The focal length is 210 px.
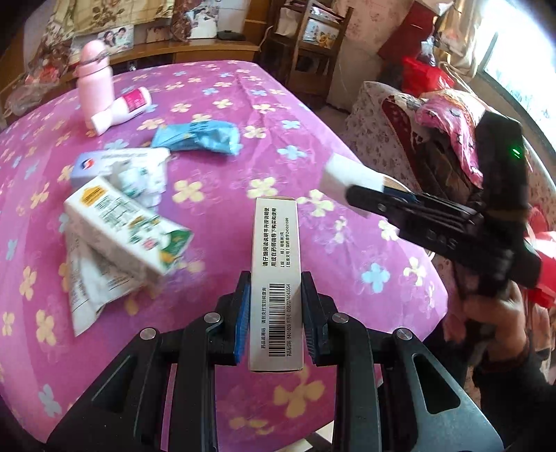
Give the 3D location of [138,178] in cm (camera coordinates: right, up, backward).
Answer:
(-13.0, 4.7, -17.0)

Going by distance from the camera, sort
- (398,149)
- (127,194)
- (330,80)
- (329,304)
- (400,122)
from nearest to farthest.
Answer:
1. (329,304)
2. (127,194)
3. (400,122)
4. (398,149)
5. (330,80)

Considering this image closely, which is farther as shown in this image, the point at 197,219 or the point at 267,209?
the point at 197,219

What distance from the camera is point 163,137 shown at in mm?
237

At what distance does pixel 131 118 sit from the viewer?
28.0cm

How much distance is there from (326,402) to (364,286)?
5.09 inches

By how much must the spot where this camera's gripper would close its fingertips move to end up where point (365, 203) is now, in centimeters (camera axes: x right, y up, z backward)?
(7.1, 5.3, -2.5)

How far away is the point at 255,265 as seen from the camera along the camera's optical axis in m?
0.113

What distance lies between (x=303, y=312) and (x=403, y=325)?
183 mm

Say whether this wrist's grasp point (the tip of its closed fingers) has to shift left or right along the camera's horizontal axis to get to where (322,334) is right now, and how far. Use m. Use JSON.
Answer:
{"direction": "right", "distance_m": 0.017}

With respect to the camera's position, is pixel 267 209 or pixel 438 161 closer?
pixel 267 209

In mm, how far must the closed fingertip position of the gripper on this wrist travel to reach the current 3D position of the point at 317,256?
104

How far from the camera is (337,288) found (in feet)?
0.684

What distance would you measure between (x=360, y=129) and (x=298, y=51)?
2.335ft

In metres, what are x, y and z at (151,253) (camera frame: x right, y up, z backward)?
(-0.090, -0.019, -0.136)

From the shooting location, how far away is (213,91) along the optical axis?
38.9 centimetres

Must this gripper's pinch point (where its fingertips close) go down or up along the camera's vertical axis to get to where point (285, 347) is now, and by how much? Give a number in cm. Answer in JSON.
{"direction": "down", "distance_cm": 2.3}

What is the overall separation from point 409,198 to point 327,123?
4.554 feet

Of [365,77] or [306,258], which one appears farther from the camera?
[365,77]

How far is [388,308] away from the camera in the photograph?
207mm

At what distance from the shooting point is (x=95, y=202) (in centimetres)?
13.2

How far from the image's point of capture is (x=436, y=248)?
98 mm

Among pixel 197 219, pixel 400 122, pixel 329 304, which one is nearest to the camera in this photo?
pixel 329 304

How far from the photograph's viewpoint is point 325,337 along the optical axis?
69 millimetres

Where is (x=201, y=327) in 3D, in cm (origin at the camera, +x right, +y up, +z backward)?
(-2.7, -3.7, -7.0)

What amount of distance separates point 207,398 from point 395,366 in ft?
0.193

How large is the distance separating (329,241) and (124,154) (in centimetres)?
26.4
